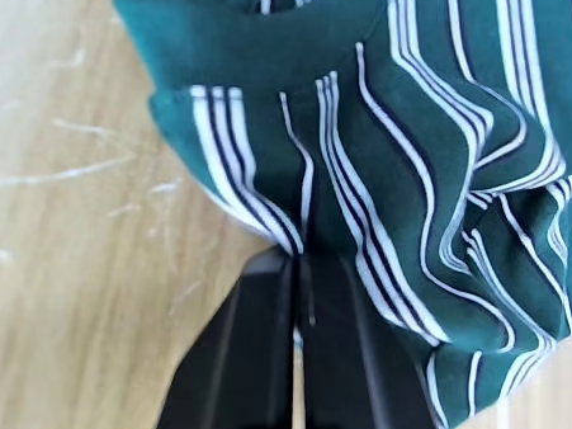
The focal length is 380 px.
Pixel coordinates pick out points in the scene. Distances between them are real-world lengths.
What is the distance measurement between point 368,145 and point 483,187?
5.9 cm

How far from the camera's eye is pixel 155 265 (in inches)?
3.54

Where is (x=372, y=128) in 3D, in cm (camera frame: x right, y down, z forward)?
(2.5, -2.5, 11.4)

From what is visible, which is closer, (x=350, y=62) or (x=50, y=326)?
(x=50, y=326)

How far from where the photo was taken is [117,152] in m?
0.088

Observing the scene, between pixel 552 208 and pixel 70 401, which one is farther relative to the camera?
pixel 552 208

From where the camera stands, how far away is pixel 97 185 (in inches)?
3.38

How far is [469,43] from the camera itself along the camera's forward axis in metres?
0.142

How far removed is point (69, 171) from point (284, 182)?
0.164 feet

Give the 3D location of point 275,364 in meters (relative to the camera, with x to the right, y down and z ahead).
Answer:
(-0.002, 0.024, 0.062)

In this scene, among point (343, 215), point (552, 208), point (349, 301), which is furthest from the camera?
point (552, 208)

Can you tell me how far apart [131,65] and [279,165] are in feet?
0.141

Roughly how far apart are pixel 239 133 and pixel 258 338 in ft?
0.166

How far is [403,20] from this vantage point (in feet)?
0.420

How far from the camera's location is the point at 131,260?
88mm

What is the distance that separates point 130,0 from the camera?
9.2 centimetres

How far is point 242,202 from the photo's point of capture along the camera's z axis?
0.312 feet

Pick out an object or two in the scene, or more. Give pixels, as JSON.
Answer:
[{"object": "collar band", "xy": [227, 27]}]
